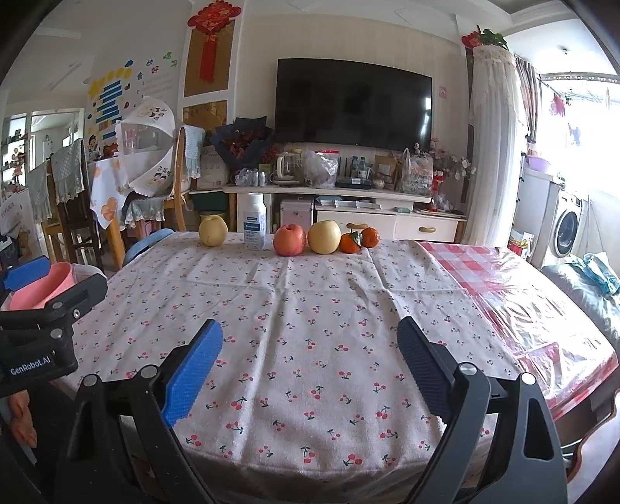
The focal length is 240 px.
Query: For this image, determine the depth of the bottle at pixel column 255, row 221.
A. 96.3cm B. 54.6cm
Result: B
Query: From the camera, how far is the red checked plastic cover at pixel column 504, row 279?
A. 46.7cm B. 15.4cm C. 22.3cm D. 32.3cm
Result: A
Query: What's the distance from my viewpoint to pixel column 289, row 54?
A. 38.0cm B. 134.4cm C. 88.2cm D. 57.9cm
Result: B
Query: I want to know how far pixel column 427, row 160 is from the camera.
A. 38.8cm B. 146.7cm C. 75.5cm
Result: B
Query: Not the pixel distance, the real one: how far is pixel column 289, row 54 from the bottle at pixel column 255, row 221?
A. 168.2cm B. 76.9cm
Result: A
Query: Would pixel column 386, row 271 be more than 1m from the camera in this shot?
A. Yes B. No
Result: B
